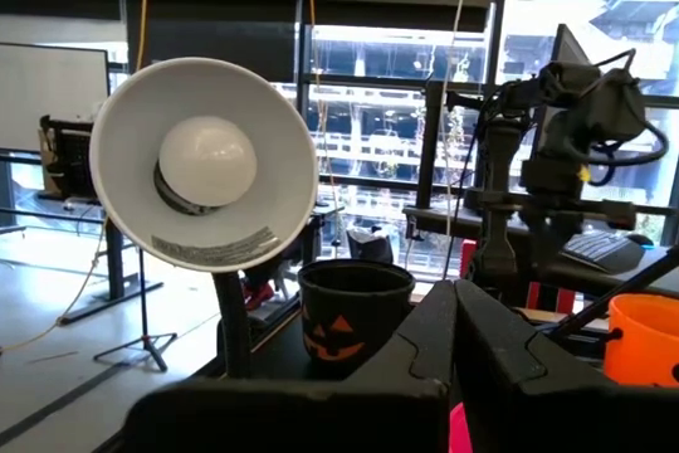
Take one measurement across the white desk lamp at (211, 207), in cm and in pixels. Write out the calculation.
Real size ≈ 12.3 cm
Endpoints: (152, 253), (308, 134)
Apparent size = √((308 − 152)² + (253 − 134)²) = 196 px
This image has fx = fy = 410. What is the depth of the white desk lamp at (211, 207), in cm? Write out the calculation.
Distance = focal length × real size / apparent size = 410 × 12.3 / 196 = 25.7 cm
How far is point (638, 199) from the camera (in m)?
3.161
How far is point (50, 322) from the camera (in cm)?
239.2
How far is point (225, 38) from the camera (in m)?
3.196
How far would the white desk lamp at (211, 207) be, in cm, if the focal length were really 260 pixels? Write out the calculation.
Distance = focal length × real size / apparent size = 260 × 12.3 / 196 = 16.3 cm
